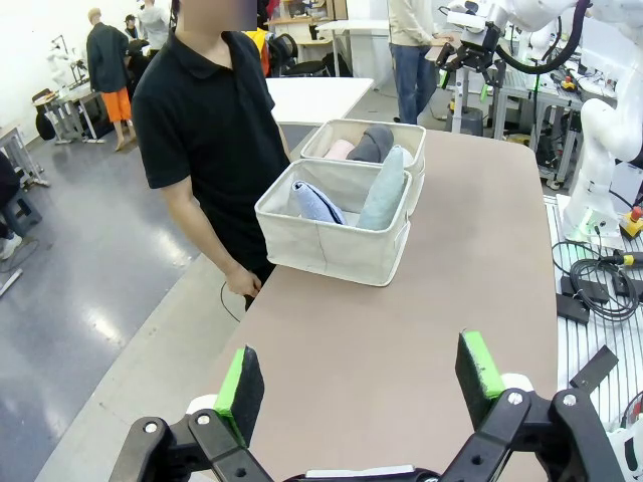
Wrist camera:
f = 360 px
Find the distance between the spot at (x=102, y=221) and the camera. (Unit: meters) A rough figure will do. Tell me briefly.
2.6 m or so.
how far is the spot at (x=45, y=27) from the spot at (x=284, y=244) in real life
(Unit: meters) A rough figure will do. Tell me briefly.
Just about 5.6 m.
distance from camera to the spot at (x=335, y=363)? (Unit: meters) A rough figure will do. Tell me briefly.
Approximately 0.6 m.
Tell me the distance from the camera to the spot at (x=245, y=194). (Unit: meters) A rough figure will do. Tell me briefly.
Around 0.9 m.
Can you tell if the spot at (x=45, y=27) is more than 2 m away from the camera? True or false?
true
